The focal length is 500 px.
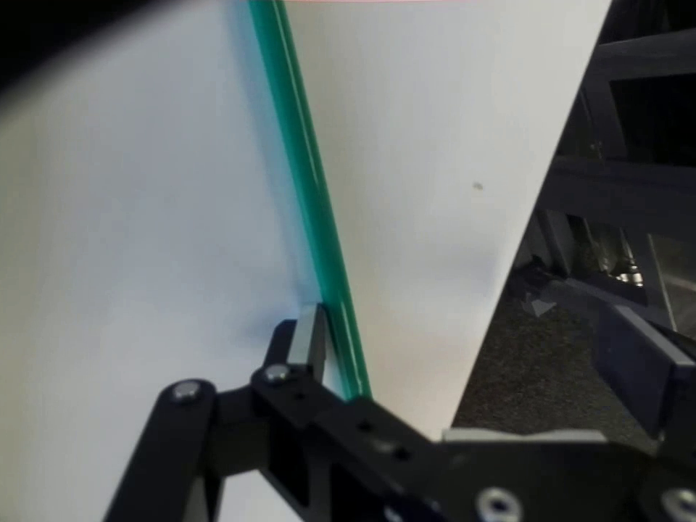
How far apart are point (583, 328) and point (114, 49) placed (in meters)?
1.274

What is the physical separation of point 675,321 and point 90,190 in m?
0.948

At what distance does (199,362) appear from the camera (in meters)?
0.150

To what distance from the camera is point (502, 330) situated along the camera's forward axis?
3.716 ft

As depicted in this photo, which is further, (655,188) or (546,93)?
(655,188)

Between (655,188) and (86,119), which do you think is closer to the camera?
(86,119)

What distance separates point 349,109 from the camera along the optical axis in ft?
0.472

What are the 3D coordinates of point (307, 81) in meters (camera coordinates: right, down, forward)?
(-0.011, -0.050, 0.139)

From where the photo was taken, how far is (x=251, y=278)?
0.486 feet

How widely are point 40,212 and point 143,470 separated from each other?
78 millimetres

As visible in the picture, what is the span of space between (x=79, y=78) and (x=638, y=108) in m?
0.746

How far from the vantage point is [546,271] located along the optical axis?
990mm

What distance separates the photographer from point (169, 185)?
0.135 m

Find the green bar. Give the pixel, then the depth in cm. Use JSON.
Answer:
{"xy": [311, 181], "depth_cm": 14.2}

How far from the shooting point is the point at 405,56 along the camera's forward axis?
0.145 meters

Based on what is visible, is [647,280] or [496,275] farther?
[647,280]

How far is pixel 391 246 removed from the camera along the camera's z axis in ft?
0.521

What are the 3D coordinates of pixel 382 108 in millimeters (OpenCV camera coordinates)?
(10, -45, 146)
